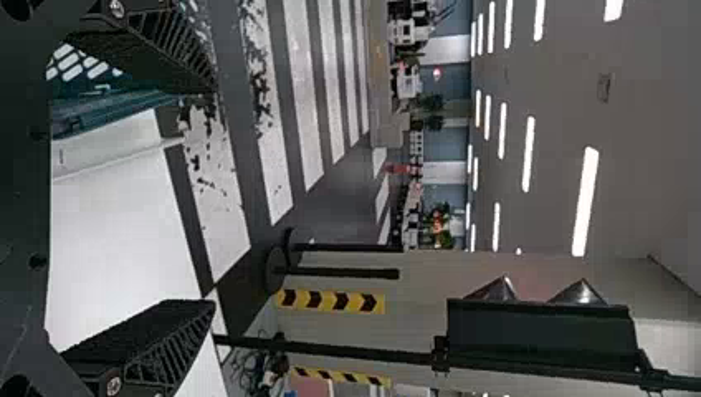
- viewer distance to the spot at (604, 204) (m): 3.33
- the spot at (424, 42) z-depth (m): 9.43
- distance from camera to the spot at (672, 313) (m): 2.04
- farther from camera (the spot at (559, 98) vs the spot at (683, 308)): spot at (559, 98)
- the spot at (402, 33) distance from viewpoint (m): 8.13
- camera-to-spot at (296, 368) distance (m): 2.69
